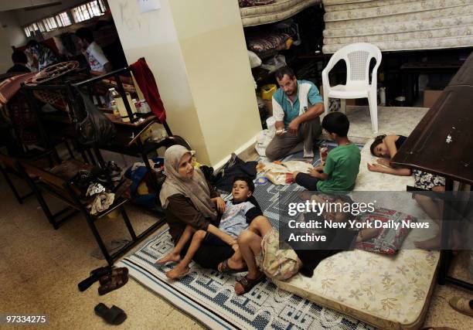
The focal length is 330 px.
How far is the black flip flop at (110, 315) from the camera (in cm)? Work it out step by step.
Edges: (95, 305), (124, 321)
True size ≈ 21.1 cm
Size in the image = √((124 − 95)² + (321 − 305)²) = 33 px
Distance = focal length × true size ÷ size in the image = 330 × 21.1 ÷ 33 = 211.0 cm
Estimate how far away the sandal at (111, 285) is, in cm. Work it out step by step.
Edges: (98, 287), (127, 282)
True size ≈ 21.5 cm
Size in the image = √((127 − 98)² + (287 − 282)²) = 29 px
Distance = focal length × true size ÷ size in the image = 330 × 21.5 ÷ 29 = 244.7 cm
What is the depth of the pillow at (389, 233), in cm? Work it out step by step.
Edges: (358, 217), (411, 229)
True size ≈ 33.4 cm
Size in the image = √((411 − 358)² + (229 − 217)²) = 54 px
Distance = focal length × true size ÷ size in the image = 330 × 33.4 ÷ 54 = 204.1 cm
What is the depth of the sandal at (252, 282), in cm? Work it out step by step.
Edges: (235, 292), (263, 273)
True size ≈ 20.6 cm
Size in the image = √((263 − 235)² + (292 − 273)²) = 34 px
Distance = focal length × true size ÷ size in the image = 330 × 20.6 ÷ 34 = 199.9 cm
